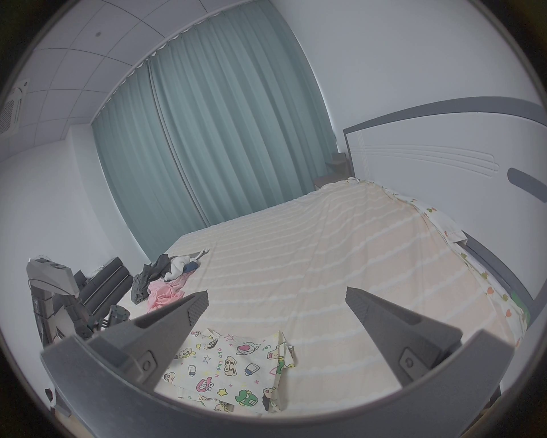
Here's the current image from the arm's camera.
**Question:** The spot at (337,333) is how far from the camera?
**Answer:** Maybe 0.9 ft.

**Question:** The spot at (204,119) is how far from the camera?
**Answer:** Maybe 4.3 ft.

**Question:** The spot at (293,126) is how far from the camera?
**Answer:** Maybe 4.4 ft.

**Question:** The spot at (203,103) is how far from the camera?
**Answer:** Maybe 4.0 ft.

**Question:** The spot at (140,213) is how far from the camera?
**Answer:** Maybe 5.8 ft.

